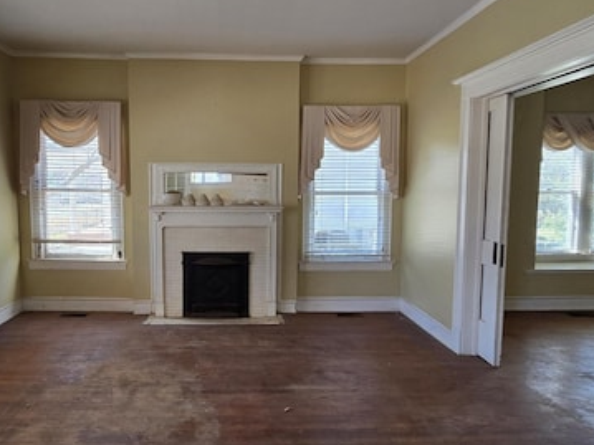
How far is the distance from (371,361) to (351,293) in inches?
56.9

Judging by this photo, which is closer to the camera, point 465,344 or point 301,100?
point 465,344

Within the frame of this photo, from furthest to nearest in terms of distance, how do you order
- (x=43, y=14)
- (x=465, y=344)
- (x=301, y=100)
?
(x=301, y=100), (x=465, y=344), (x=43, y=14)

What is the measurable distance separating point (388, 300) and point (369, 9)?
3.06 metres

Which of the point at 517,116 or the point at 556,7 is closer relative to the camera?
the point at 556,7

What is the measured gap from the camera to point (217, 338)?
393 cm

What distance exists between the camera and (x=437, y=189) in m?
4.19

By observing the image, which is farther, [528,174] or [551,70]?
[528,174]

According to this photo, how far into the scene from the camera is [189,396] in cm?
281

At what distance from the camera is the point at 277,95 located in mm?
4537

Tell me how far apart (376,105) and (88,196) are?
131 inches

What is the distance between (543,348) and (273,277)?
2.53 m

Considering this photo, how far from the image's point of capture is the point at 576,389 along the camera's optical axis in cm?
329

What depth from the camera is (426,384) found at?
126 inches

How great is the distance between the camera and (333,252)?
16.3 ft

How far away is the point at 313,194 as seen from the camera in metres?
4.85

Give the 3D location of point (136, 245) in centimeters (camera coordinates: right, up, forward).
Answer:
(-176, -25, 446)

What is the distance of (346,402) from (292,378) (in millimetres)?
480

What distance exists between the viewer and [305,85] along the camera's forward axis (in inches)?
186

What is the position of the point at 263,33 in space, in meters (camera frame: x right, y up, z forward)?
(-0.32, 1.70, 3.83)

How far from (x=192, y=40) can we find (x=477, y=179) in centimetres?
280

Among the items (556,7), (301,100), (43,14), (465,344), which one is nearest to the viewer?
(556,7)

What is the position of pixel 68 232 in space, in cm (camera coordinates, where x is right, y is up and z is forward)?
(-253, -11, 444)
